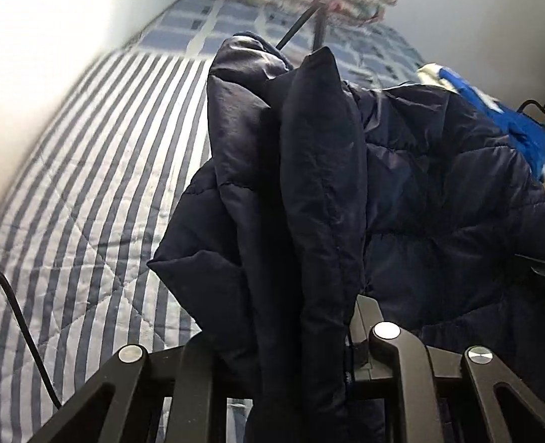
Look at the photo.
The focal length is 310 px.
Depth-wise, of pixel (444,145) and pixel (156,241), the nearer is pixel (444,145).
distance from pixel (439,371) to pixel (444,145) is roughly 0.167 meters
A straight line from pixel (93,331) to pixel (130,422) would be 0.217 meters long.
Comparing how far pixel (439,371) and pixel (201,99) are from the camera, the farther is pixel (201,99).
Of pixel (93,331) and pixel (392,135), the lower depth value goes to pixel (392,135).
The z-distance from the camera to pixel (130,422) is 0.052 meters.
